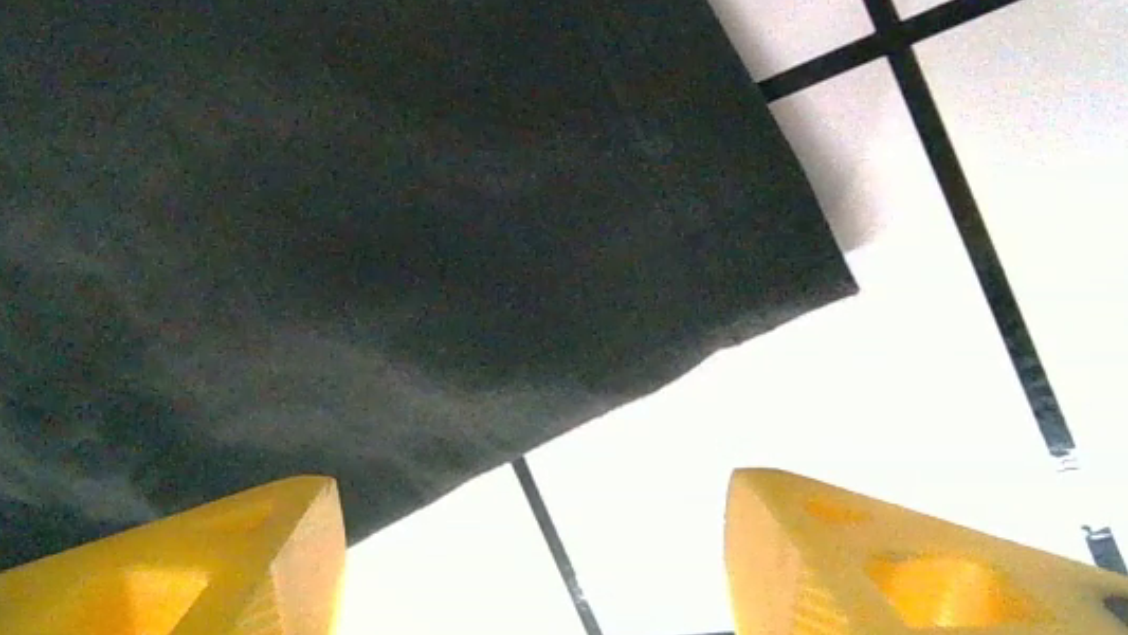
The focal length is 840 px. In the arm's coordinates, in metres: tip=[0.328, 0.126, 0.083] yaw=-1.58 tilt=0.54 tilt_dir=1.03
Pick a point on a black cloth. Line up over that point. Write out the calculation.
Black cloth: pixel (305, 123)
Where the gripper would land: (698, 327)
Gap right in the image ≈ -0.084 m
Gap up in the image ≈ 0.035 m
Image right, in the arm's axes = (cos(yaw), sin(yaw)) = (cos(-1.58), sin(-1.58)) = (-0.009, -1.000)
Image up, in the arm's axes = (-sin(yaw), cos(yaw)) = (1.000, -0.009)
Move = gap right × image right + gap up × image up = -0.084 × (-0.009, -1.000) + 0.035 × (1.000, -0.009) = (0.036, 0.084) m
Goal = tip + move = (0.328, 0.126) + (0.036, 0.084) = (0.364, 0.210) m
Length of the move = √(0.036² + 0.084²) = 0.091 m
Already lined up (within 0.02 m)? 0.091 ≥ 0.02, so no
